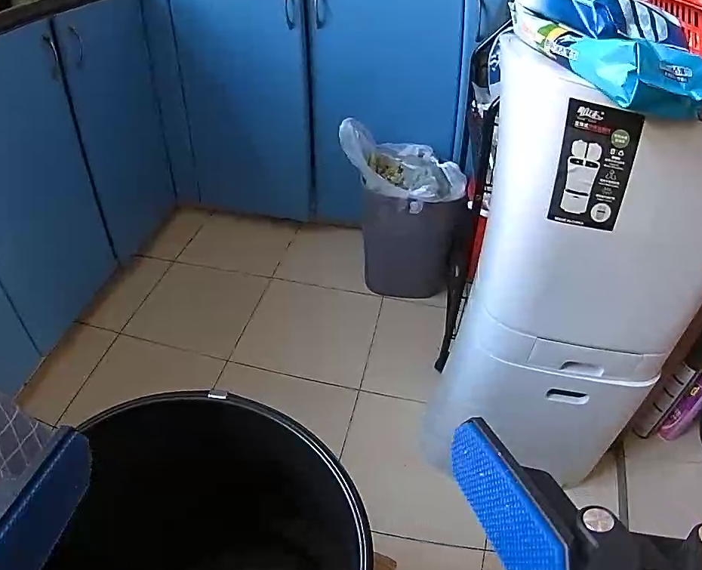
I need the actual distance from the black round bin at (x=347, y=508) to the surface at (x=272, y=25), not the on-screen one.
Approx. 43.3 inches.
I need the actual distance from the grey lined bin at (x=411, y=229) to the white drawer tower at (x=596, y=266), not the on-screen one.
Approx. 22.8 inches.
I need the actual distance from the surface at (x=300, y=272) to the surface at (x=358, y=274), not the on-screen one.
Approx. 6.2 inches.
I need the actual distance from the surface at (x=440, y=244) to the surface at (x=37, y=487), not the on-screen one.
Approx. 41.4 inches.
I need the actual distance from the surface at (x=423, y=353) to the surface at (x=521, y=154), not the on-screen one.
Approx. 25.8 inches.
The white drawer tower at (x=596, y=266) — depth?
Approx. 19.1 inches.
